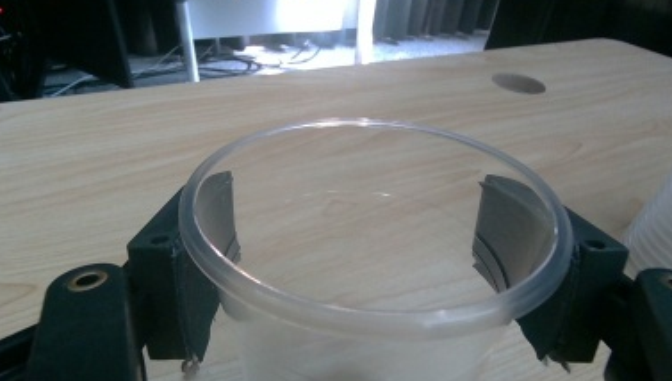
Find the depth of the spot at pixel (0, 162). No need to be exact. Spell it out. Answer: twenty-two centimetres
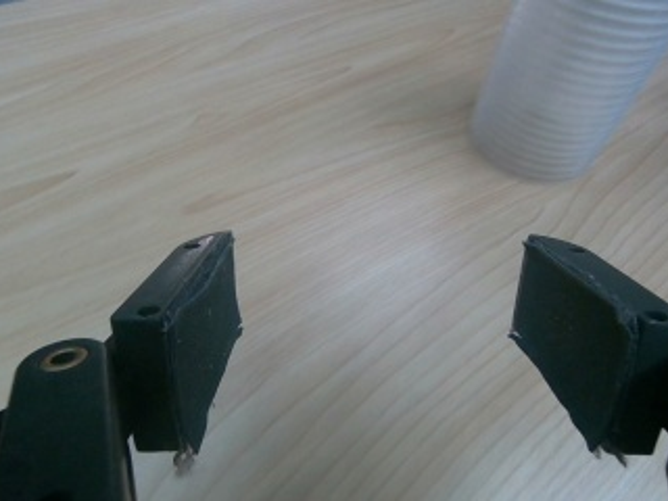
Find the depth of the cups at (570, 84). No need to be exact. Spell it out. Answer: twenty centimetres
